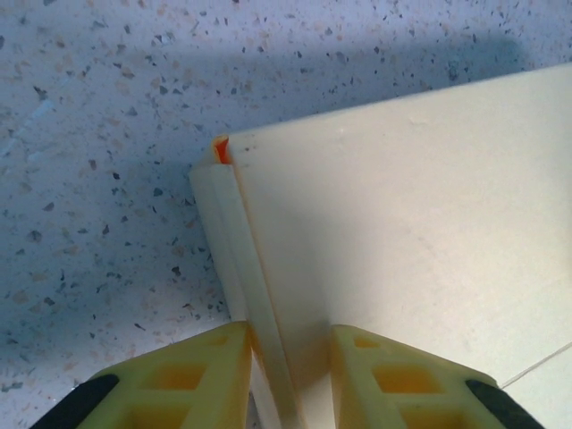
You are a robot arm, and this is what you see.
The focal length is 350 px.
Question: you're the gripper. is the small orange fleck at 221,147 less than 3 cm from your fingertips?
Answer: no

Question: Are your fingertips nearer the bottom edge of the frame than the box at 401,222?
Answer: yes

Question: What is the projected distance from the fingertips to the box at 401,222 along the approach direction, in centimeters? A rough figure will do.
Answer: 2

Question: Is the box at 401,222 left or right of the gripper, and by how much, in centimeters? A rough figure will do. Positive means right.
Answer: 3

